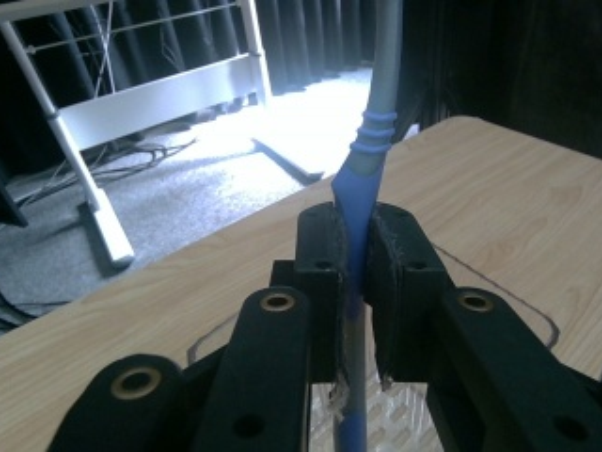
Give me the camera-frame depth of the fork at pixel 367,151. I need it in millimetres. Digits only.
92
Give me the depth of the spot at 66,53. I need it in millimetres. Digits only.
1561
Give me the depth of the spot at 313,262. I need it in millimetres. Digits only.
80
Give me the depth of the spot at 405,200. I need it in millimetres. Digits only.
398
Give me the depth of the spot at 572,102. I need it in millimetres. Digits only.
1177
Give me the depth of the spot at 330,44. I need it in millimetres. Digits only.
2309
